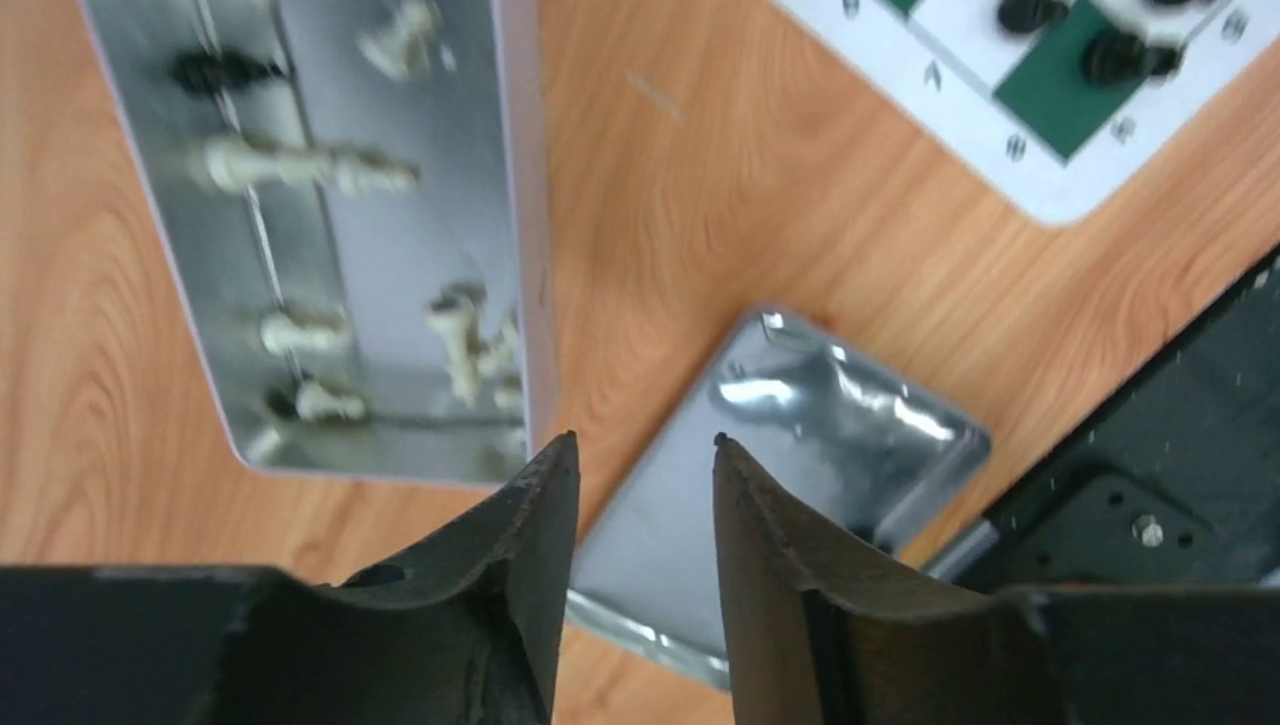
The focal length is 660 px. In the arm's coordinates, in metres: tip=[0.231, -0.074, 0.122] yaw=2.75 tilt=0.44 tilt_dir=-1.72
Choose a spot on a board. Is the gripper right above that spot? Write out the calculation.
Board: at (1055, 136)
Going straight down, the gripper lands at: (679, 283)
Error right in the picture ≈ 0.123 m
Error up in the picture ≈ 0.058 m
Picture right, in the arm's axes = (cos(yaw), sin(yaw)) = (cos(2.75), sin(2.75)) = (-0.924, 0.382)
Picture up, in the arm's axes = (-sin(yaw), cos(yaw)) = (-0.382, -0.924)
Move = error right · picture right + error up · picture up = 0.123 · (-0.924, 0.382) + 0.058 · (-0.382, -0.924) = (-0.136, -0.007) m
New position = tip + move = (0.231, -0.074) + (-0.136, -0.007) = (0.095, -0.081) m
Distance to move = √((-0.136)² + (-0.007)²) = 0.136 m
Lined up (within 0.02 m)? 0.136 ≥ 0.02, so no
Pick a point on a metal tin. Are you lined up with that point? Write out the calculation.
Metal tin: at (873, 449)
Going straight down, the gripper lands at: (679, 283)
Error right in the picture ≈ 0.085 m
Error up in the picture ≈ -0.070 m
Picture right, in the arm's axes = (cos(yaw), sin(yaw)) = (cos(2.75), sin(2.75)) = (-0.924, 0.382)
Picture up, in the arm's axes = (-sin(yaw), cos(yaw)) = (-0.382, -0.924)
Move = error right · picture right + error up · picture up = 0.085 · (-0.924, 0.382) + (-0.070) · (-0.382, -0.924) = (-0.052, 0.097) m
New position = tip + move = (0.231, -0.074) + (-0.052, 0.097) = (0.179, 0.023) m
Distance to move = √((-0.052)² + 0.097²) = 0.110 m
Lined up (within 0.02 m)? 0.110 ≥ 0.02, so no
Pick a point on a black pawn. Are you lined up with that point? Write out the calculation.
Black pawn: at (1122, 61)
Going straight down, the gripper lands at: (679, 283)
Error right in the picture ≈ 0.133 m
Error up in the picture ≈ 0.082 m
Picture right, in the arm's axes = (cos(yaw), sin(yaw)) = (cos(2.75), sin(2.75)) = (-0.924, 0.382)
Picture up, in the arm's axes = (-sin(yaw), cos(yaw)) = (-0.382, -0.924)
Move = error right · picture right + error up · picture up = 0.133 · (-0.924, 0.382) + 0.082 · (-0.382, -0.924) = (-0.154, -0.025) m
New position = tip + move = (0.231, -0.074) + (-0.154, -0.025) = (0.077, -0.099) m
Distance to move = √((-0.154)² + (-0.025)²) = 0.156 m
Lined up (within 0.02 m)? 0.156 ≥ 0.02, so no
